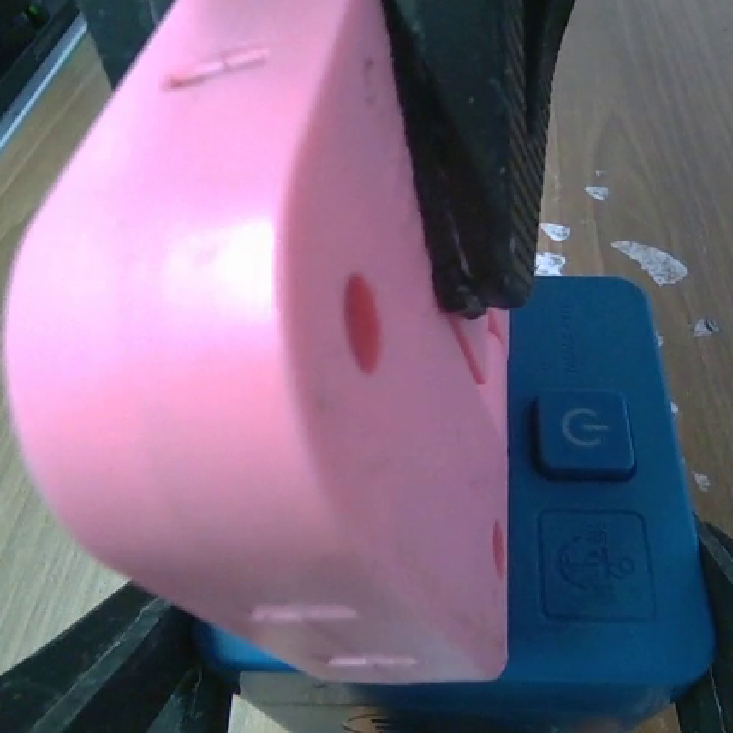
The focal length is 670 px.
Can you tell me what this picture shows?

A close-up view shows a pink rounded object by a dark gripper jaw, in front of a blue device with a power button, above a wood-look surface with pale worn patches.

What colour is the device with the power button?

The device with the power button is blue.

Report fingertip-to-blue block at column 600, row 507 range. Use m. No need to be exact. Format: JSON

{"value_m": 0.03}

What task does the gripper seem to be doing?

Handling a pink object

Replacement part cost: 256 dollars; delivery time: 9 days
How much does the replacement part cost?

256 dollars

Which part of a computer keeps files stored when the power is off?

The storage drive

